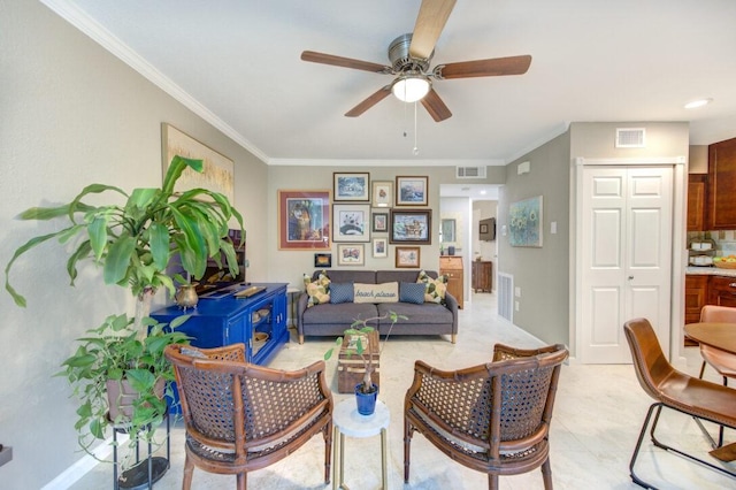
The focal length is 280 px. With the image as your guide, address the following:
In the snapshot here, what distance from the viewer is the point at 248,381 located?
1.15m

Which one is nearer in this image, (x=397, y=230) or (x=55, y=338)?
(x=55, y=338)

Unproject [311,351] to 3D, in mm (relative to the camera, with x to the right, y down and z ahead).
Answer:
(-670, 1251, 3314)

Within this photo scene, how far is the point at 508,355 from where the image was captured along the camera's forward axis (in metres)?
1.56

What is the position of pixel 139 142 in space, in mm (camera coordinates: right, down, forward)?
(-1558, -702, 1923)

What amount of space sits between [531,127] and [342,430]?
10.9 ft

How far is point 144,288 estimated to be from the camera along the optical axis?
1451 millimetres

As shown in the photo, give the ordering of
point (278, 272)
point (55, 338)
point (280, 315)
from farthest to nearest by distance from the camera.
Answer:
point (278, 272)
point (280, 315)
point (55, 338)

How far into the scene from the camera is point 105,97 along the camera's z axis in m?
1.67

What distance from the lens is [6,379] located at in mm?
1211

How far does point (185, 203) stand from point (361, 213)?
3.03 meters

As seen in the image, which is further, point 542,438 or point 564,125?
point 564,125

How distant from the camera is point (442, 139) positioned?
342 cm

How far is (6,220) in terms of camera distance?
122 centimetres

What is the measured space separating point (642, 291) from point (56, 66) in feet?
15.9

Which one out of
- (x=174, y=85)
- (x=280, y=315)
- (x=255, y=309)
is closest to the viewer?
(x=174, y=85)

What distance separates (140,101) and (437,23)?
78.3 inches

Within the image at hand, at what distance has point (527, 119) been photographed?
2834mm

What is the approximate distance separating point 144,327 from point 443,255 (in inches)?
205

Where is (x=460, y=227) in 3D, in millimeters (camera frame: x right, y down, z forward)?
(2130, -410, 6484)

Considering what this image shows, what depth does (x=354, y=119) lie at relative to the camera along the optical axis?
2.80 meters

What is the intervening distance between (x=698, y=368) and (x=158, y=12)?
207 inches
